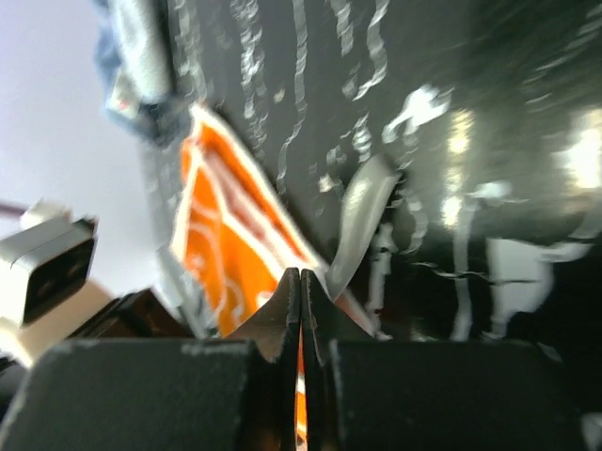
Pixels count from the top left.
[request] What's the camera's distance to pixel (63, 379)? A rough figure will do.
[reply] I'd say 3 centimeters.
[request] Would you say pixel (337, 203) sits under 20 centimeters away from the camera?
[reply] yes
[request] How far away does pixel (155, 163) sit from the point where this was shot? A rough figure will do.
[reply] It's roughly 52 centimeters from the lens.
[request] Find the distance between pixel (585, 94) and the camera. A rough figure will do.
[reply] It's roughly 7 centimeters from the lens.
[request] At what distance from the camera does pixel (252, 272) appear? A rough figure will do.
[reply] Estimated at 20 centimeters.
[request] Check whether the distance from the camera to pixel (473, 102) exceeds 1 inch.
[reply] yes
